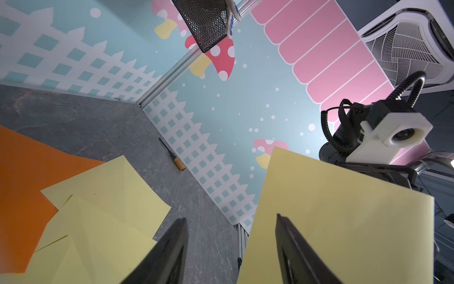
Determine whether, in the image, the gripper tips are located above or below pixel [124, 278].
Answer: Above.
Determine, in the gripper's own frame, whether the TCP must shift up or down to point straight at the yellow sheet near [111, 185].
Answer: Down.
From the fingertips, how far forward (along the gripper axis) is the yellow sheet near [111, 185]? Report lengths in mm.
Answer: 203 mm.
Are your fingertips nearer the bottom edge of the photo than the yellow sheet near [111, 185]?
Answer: Yep.
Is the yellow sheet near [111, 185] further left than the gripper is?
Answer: Yep.
